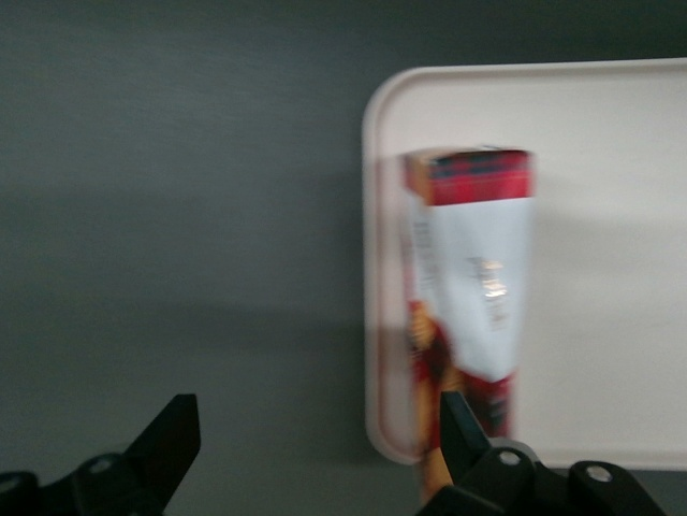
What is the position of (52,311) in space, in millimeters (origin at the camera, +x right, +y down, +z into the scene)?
(-213, 34, 300)

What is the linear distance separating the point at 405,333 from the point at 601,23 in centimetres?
21.9

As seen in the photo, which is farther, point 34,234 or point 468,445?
point 34,234

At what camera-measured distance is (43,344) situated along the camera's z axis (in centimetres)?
30.7

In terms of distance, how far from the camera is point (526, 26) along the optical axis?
0.238 m

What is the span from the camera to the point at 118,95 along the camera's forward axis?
259 mm

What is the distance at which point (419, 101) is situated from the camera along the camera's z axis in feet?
0.826

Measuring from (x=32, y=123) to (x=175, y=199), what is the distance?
0.101 m

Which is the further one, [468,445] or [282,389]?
[282,389]

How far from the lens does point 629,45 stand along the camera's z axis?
0.238 meters

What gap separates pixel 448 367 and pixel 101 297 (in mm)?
242

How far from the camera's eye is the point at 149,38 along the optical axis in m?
0.251

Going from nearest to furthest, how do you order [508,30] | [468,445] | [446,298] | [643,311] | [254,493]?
[468,445]
[446,298]
[508,30]
[643,311]
[254,493]

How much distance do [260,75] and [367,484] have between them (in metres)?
0.302

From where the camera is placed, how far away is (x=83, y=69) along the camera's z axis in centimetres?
25.7

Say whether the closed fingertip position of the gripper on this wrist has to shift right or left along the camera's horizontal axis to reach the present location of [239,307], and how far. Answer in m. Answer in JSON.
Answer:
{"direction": "left", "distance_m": 0.062}

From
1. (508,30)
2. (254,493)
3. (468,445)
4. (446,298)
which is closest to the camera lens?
(468,445)

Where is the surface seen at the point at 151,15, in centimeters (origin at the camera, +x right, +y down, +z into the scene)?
(-11.7, -14.9, 24.8)

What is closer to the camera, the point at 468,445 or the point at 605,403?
the point at 468,445

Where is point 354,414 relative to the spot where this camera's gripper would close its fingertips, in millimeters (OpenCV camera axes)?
(18, 59, 144)

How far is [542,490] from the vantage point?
9.8cm

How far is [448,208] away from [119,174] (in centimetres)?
21.8

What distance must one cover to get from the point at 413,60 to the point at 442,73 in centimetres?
1.9

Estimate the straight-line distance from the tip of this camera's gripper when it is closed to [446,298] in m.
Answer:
0.076

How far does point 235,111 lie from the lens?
0.847 feet

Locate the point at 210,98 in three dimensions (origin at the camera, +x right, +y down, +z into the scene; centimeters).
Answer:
(-8.4, -10.2, 25.7)

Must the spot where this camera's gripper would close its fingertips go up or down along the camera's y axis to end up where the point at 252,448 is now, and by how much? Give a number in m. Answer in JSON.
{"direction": "down", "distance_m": 0.090}
